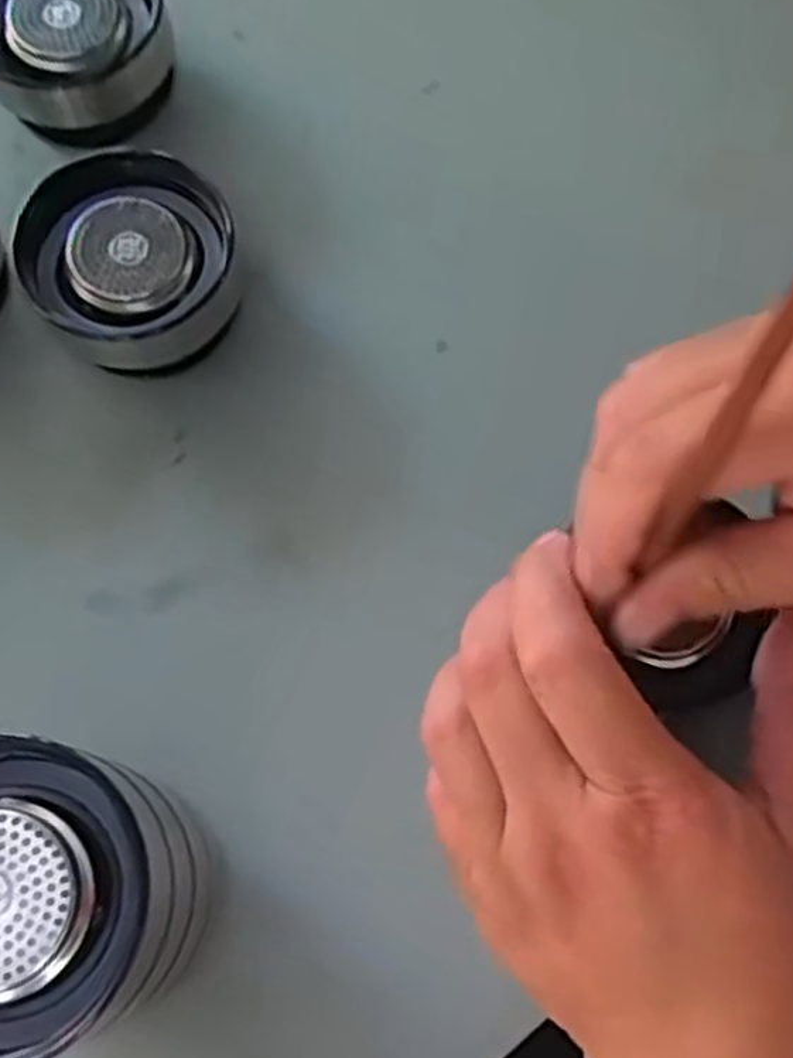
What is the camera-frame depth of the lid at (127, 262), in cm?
31.8
